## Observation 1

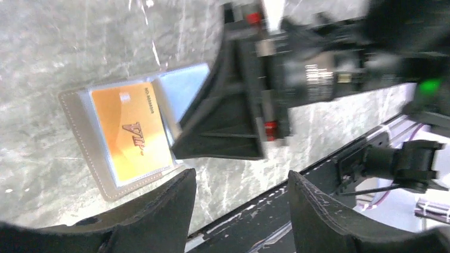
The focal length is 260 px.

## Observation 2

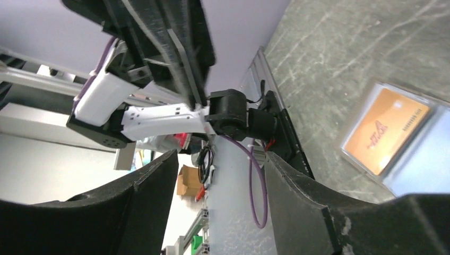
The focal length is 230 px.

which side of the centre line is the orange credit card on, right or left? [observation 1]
Left.

